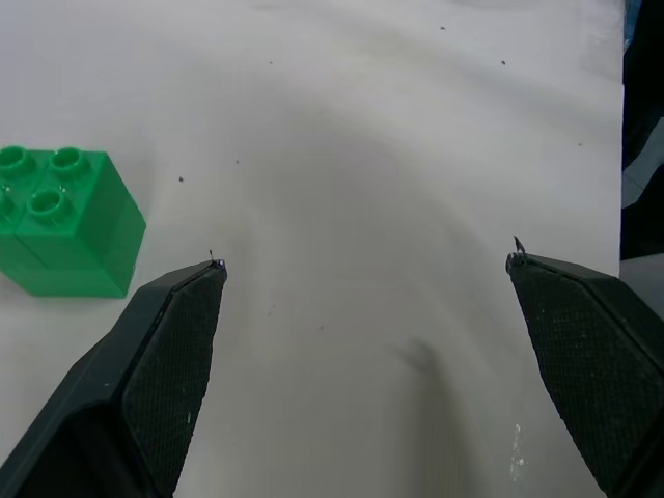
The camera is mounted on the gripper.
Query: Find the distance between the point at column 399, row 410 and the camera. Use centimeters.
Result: about 11.8 centimeters
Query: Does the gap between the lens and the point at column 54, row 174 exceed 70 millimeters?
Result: yes
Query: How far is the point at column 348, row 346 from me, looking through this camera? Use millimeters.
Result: about 127 millimeters
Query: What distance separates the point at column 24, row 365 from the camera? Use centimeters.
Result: about 12.2 centimeters
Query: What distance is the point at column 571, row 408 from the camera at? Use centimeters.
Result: about 7.6 centimeters
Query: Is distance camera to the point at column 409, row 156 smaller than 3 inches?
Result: no
